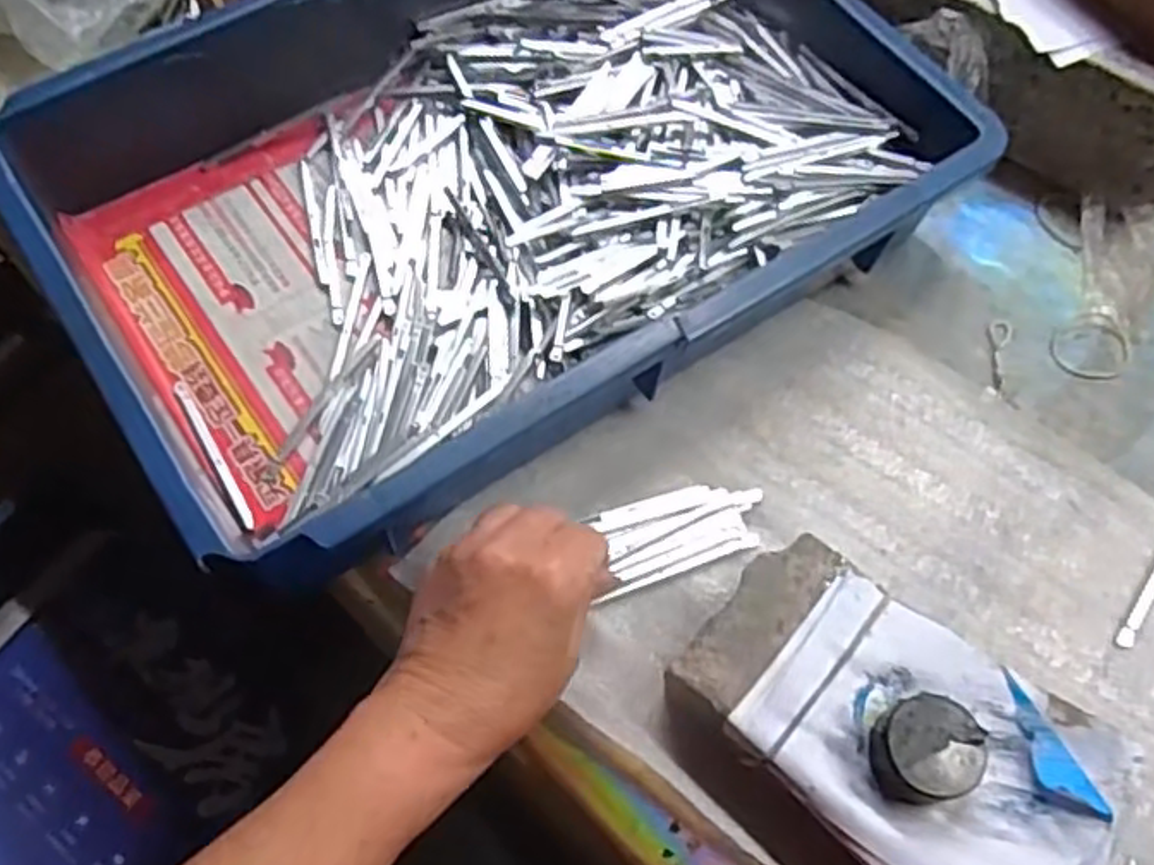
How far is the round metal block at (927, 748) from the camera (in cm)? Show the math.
Edges: (866, 748), (988, 748)
Real span ≈ 4.8 cm
Span in pixels = 988 - 866 = 122 px
Focal length ≈ 960 px
Distance from the camera = focal length · real span / span in pixels = 960 · 4.8 / 122 = 37.8 cm
